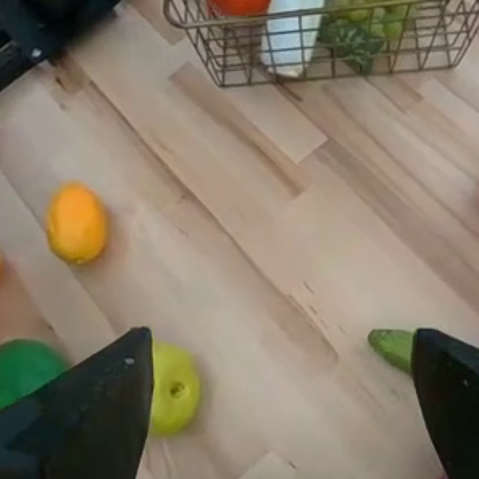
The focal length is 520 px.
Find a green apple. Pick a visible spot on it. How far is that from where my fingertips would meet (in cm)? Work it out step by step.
Where the fingertips would meet: pixel (292, 347), depth ≈ 10.9 cm
Green apple: pixel (168, 387), depth ≈ 40.2 cm
Forward = object depth - fingertip depth = 40.2 - 10.9 = 29.3 cm
Right of the fingertips ≈ -6.7 cm
Down from the fingertips ≈ 8.1 cm
Straight-line distance = √(forward² + right² + down²) = √(29.3² + (-6.7)² + 8.1²) = 31.1 cm
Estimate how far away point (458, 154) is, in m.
0.484
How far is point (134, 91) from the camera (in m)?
0.567
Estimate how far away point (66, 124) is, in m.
0.567
